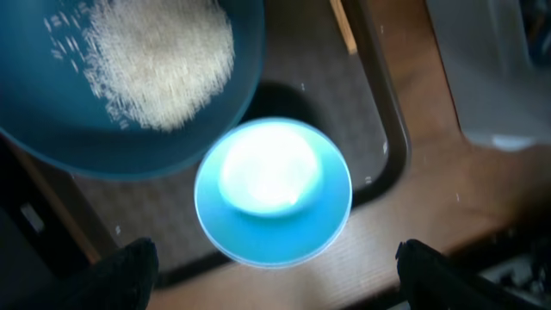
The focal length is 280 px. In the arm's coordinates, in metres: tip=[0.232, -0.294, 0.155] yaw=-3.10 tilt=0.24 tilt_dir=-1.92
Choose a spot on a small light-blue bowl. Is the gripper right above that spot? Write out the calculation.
Small light-blue bowl: at (264, 241)
Going straight down, the gripper lands at: (259, 153)
Offset right in the image ≈ 0.003 m
Offset up in the image ≈ -0.074 m
Image right, in the arm's axes = (cos(yaw), sin(yaw)) = (cos(-3.10), sin(-3.10)) = (-0.999, -0.042)
Image up, in the arm's axes = (-sin(yaw), cos(yaw)) = (0.042, -0.999)
Move = offset right × image right + offset up × image up = 0.003 × (-0.999, -0.042) + (-0.074) × (0.042, -0.999) = (-0.006, 0.074) m
Goal = tip + move = (0.232, -0.294) + (-0.006, 0.074) = (0.226, -0.220) m
Length of the move = √((-0.006)² + 0.074²) = 0.074 m
Lined up (within 0.02 m)? 0.074 ≥ 0.02, so no
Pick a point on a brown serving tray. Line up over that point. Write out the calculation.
Brown serving tray: at (325, 87)
Going straight down, the gripper lands at: (259, 153)
Offset right in the image ≈ 0.056 m
Offset up in the image ≈ 0.058 m
Image right, in the arm's axes = (cos(yaw), sin(yaw)) = (cos(-3.10), sin(-3.10)) = (-0.999, -0.042)
Image up, in the arm's axes = (-sin(yaw), cos(yaw)) = (0.042, -0.999)
Move = offset right × image right + offset up × image up = 0.056 × (-0.999, -0.042) + 0.058 × (0.042, -0.999) = (-0.054, -0.060) m
Goal = tip + move = (0.232, -0.294) + (-0.054, -0.060) = (0.178, -0.354) m
Length of the move = √((-0.054)² + (-0.060)²) = 0.081 m
Lined up already (within 0.02 m)? 0.081 ≥ 0.02, so no
